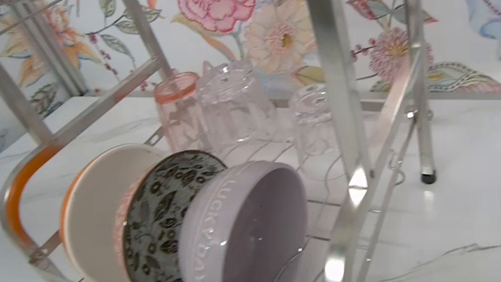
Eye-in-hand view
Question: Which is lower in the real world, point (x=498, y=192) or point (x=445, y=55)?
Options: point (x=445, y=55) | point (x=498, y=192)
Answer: point (x=498, y=192)

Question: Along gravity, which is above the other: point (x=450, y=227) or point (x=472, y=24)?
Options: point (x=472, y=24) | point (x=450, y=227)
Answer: point (x=472, y=24)

